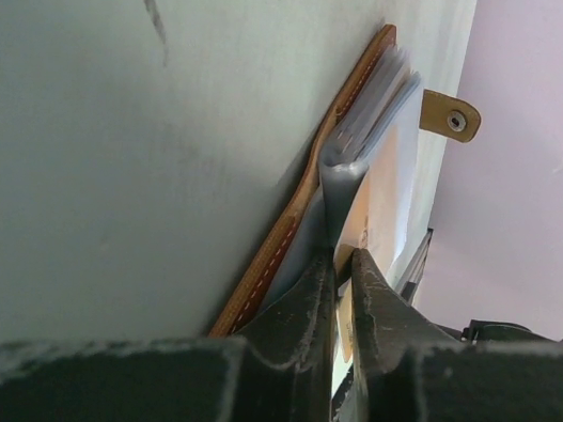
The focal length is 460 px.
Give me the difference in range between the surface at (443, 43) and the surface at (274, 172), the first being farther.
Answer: approx. 236 millimeters
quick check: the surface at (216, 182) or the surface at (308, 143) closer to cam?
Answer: the surface at (216, 182)
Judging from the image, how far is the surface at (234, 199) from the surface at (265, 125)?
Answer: approx. 18 millimeters
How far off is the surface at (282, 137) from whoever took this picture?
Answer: approx. 114 millimeters
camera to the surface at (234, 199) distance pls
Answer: approx. 100 millimeters
